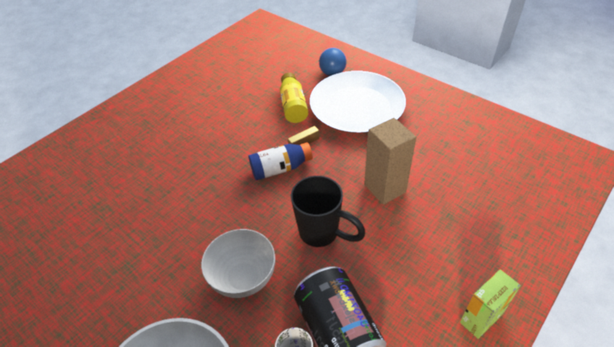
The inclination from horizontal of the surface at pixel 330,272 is 19°.
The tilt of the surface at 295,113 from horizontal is 90°.
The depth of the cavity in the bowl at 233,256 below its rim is 4.5 centimeters.
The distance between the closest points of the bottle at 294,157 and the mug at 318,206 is 8.9 centimeters.
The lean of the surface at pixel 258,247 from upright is 33°.
